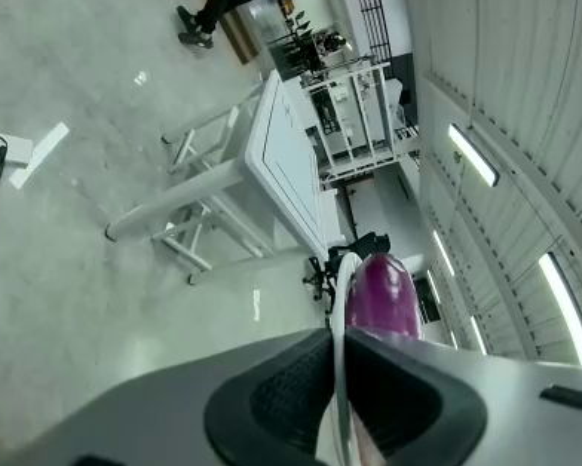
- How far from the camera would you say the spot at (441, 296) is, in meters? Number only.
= 3.980
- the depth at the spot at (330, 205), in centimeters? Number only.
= 121.8
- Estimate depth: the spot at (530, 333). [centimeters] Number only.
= 198.4
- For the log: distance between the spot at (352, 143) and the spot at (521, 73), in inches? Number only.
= 123.4
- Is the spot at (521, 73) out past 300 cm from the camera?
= No
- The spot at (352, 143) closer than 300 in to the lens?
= Yes
